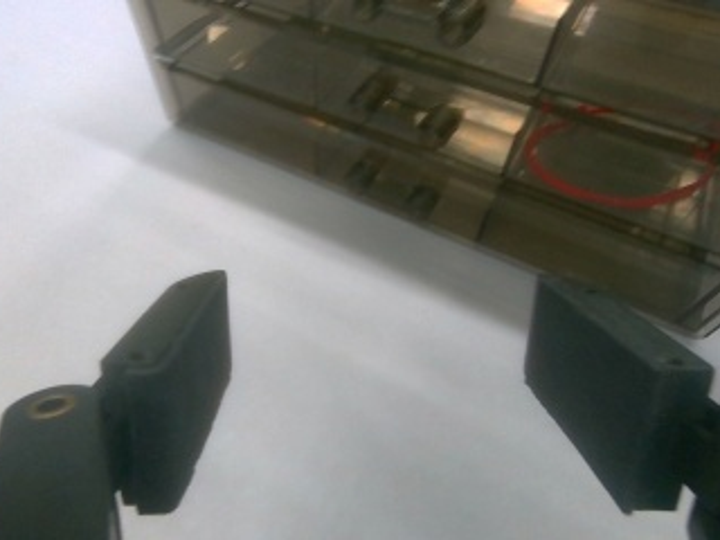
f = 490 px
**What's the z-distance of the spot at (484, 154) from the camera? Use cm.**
Roughly 16.1 cm from the viewpoint.

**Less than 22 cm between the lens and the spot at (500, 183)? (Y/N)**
Y

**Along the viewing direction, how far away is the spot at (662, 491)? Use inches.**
2.9 in.

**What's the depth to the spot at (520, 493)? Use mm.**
145 mm from the camera.

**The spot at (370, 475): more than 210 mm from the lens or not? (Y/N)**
N

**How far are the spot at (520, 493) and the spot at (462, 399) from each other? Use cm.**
Around 3.1 cm, point to point.

